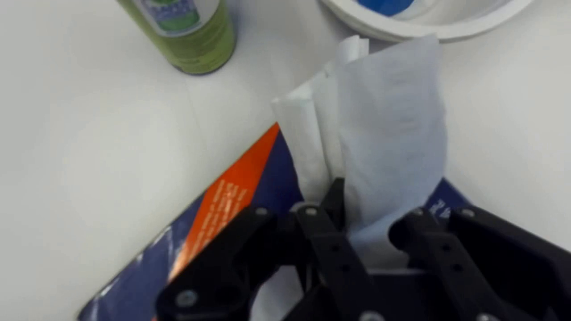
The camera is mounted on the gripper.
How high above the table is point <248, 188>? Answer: 4 cm
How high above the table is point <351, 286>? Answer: 14 cm
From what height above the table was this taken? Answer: 22 cm
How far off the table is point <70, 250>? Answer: 0 cm
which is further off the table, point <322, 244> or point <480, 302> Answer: point <480, 302>
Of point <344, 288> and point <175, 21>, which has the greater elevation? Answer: point <344, 288>
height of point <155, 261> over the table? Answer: 4 cm
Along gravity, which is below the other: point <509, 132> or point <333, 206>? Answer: point <509, 132>
